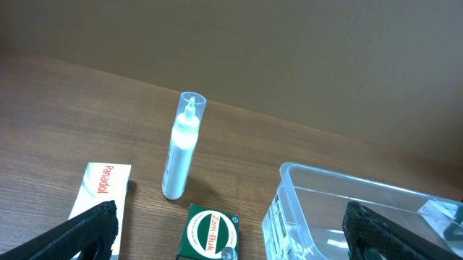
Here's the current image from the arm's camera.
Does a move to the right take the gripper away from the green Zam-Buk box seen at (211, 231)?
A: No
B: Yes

B: Yes

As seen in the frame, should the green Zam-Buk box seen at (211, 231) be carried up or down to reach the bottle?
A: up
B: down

A: up

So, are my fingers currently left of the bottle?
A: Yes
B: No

B: No

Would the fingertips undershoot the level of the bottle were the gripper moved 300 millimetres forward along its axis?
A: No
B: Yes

A: No

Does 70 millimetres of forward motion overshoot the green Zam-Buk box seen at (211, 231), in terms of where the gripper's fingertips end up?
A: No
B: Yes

A: No

